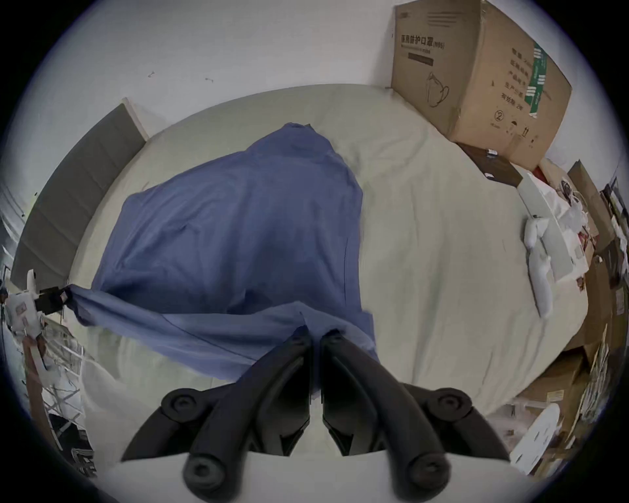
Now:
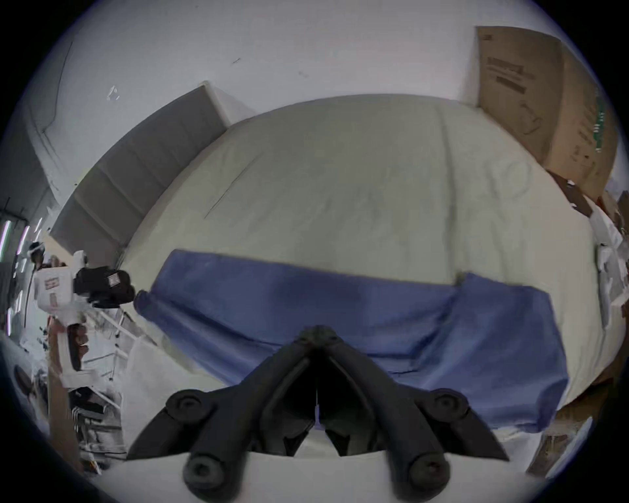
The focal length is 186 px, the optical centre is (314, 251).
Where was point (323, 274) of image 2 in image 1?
[163, 287]
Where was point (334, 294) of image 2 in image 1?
[166, 302]
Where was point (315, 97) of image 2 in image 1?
[222, 102]
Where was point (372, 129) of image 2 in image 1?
[243, 136]
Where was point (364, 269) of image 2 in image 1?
[184, 281]
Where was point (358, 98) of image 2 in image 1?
[257, 98]
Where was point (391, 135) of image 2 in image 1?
[255, 139]
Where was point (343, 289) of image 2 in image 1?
[171, 299]
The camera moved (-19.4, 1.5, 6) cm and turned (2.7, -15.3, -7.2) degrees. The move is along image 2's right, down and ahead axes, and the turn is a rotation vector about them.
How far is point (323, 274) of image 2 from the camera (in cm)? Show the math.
Match in image 1: (163, 287)
Lens distortion: too large to triangulate
Estimated depth: about 23.1 cm
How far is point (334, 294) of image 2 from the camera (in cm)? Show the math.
Match in image 1: (166, 302)
Lens distortion: too large to triangulate
Estimated depth: about 21.1 cm
